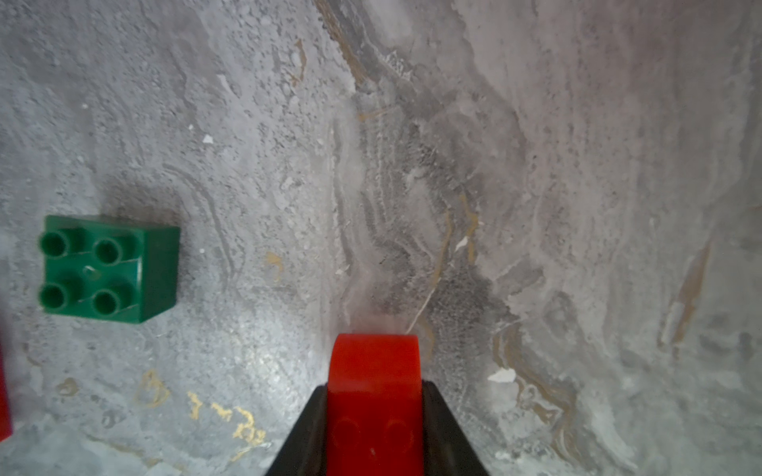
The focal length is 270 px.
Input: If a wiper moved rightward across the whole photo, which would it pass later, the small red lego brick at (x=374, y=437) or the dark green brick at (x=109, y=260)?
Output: The small red lego brick.
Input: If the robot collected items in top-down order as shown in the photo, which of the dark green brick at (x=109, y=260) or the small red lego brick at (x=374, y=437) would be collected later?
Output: The small red lego brick.
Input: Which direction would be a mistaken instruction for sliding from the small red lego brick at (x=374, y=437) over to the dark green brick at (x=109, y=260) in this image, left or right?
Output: Right.
